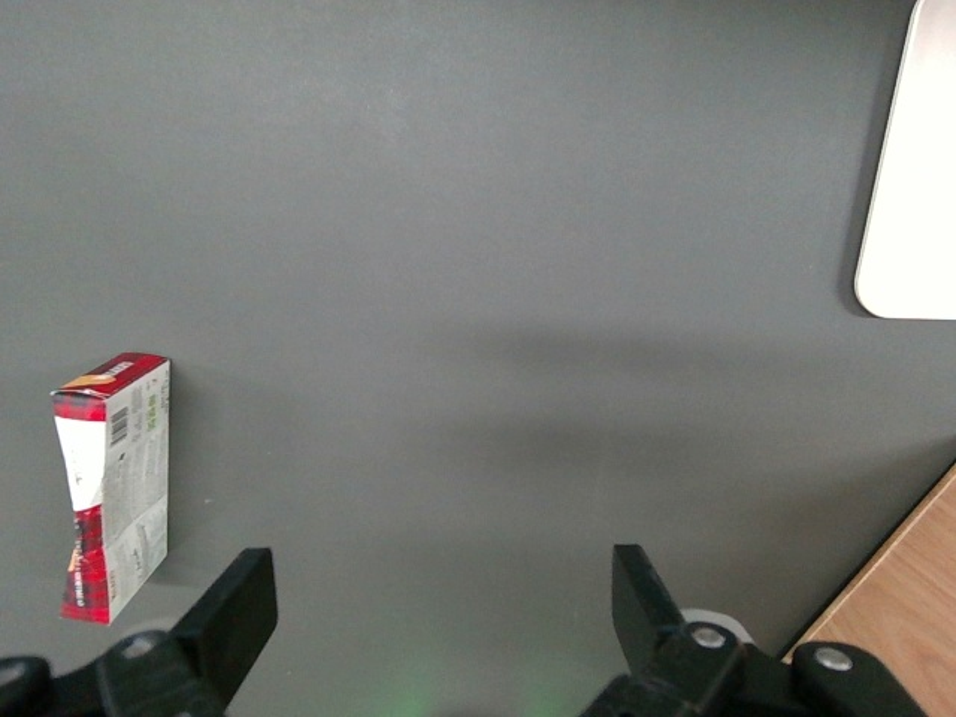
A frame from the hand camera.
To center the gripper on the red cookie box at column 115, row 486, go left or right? Left
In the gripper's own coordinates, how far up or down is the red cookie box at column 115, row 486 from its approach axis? Down: 9.6 centimetres
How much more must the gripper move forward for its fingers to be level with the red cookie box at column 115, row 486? 29.7 centimetres
